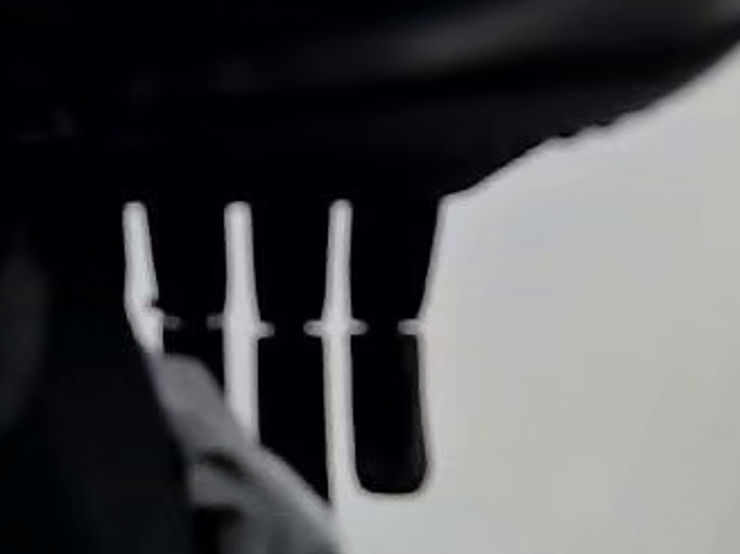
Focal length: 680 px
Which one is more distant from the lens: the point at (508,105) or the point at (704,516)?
point at (704,516)
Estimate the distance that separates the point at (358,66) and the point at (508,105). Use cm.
2.7
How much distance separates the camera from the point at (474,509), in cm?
43.1
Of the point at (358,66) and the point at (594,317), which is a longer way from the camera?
point at (594,317)
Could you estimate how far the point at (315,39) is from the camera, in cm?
6.1
